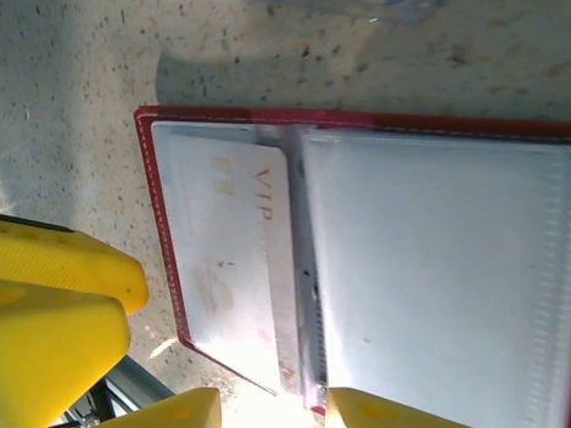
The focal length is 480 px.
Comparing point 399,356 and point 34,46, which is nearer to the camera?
point 399,356

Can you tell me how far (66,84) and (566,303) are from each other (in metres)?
0.22

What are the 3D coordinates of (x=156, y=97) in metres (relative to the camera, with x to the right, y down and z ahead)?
(-0.047, -0.042, 0.173)

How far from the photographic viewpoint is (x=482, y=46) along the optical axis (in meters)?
0.09

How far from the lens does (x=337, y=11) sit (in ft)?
0.37

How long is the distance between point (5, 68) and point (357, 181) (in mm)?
247

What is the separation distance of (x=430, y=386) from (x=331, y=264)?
38mm

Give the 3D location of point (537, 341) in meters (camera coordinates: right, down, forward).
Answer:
(0.050, 0.025, 0.095)

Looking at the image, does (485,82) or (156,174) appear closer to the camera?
(485,82)

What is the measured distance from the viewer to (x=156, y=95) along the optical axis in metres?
0.17

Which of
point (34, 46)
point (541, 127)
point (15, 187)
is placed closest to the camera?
point (541, 127)

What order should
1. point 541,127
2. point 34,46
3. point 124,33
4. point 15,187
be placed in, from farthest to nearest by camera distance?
point 15,187
point 34,46
point 124,33
point 541,127

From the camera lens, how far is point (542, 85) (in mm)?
89

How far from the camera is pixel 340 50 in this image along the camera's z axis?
115 millimetres

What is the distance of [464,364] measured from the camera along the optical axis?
0.11 meters

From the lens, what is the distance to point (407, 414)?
7.6 cm

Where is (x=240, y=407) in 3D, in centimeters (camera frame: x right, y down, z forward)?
(-2.0, 8.6, 20.7)

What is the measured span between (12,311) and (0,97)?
24.2 centimetres

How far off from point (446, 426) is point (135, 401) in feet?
0.92

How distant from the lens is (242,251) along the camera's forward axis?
0.15 meters

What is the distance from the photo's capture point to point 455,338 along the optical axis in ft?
0.35

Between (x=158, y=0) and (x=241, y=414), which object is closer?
(x=158, y=0)

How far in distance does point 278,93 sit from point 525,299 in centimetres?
8.0
